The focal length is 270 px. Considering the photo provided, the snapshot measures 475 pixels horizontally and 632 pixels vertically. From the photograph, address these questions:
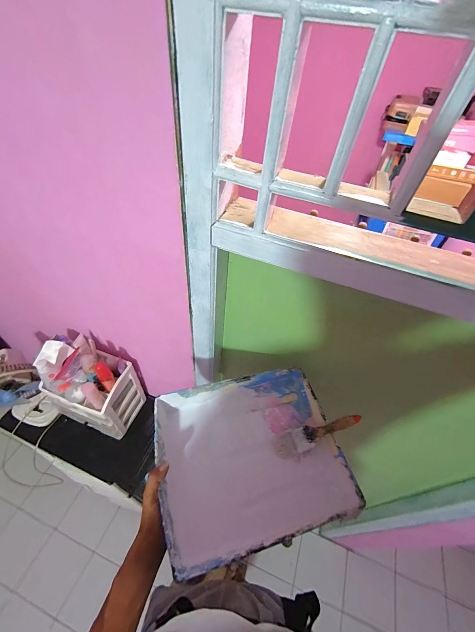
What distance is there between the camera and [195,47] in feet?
0.943

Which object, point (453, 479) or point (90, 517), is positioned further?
point (90, 517)

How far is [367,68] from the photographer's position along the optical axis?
0.258 m

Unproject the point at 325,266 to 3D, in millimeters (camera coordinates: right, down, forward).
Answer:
(136, -76, 421)

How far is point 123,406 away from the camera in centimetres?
94.5

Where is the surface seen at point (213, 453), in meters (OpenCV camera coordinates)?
(-0.048, 0.278, 0.549)

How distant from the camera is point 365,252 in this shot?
39.9 cm

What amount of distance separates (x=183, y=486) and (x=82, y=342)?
1.791 ft

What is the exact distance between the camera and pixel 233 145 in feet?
1.309

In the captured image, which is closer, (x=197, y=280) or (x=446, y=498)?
(x=197, y=280)

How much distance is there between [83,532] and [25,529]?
1.435 feet

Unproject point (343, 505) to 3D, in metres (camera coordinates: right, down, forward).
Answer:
(0.189, 0.336, 0.483)

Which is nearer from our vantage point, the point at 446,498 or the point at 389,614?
the point at 446,498

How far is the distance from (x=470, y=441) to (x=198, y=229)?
3.421ft

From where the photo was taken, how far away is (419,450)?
3.396ft

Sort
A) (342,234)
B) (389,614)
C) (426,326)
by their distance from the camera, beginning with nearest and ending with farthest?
(342,234), (426,326), (389,614)

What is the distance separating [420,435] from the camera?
1039mm

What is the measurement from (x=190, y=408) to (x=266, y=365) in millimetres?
334

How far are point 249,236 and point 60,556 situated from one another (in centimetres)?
245.4

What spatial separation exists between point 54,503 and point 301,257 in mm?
2469

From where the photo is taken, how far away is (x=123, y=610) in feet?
1.249

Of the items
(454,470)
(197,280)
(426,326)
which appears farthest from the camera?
(454,470)

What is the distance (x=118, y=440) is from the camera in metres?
1.008
